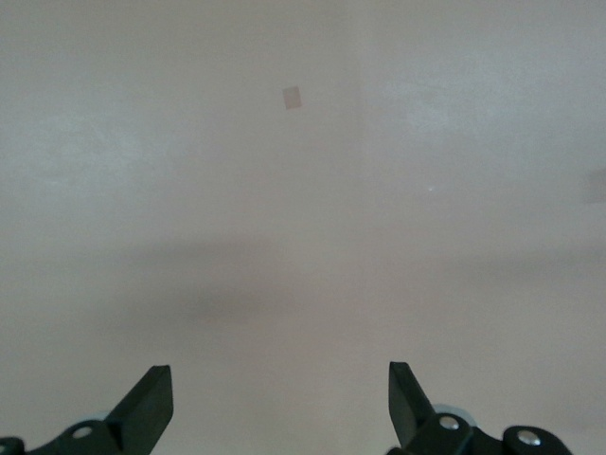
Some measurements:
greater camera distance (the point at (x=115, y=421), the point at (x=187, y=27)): The point at (x=187, y=27)
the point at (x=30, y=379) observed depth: 0.63m
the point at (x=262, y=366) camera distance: 0.61m
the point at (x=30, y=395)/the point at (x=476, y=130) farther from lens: The point at (x=30, y=395)
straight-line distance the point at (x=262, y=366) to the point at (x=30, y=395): 0.41m
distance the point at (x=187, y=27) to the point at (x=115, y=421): 0.55m
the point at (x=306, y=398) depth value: 0.62m
